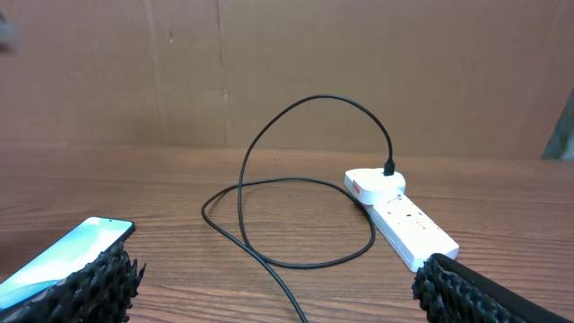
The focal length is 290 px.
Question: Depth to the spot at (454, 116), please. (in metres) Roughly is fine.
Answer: Roughly 0.58 m from the viewpoint.

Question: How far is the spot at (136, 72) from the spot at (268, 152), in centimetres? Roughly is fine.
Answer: Somewhere around 32 cm.

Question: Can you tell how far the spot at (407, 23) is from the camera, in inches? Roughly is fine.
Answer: Approximately 20 in.

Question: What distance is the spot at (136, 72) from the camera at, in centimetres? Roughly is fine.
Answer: The spot at (136, 72) sits about 60 cm away.

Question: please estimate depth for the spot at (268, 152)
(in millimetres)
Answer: Around 616 mm.

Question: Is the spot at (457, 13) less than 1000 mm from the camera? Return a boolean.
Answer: true

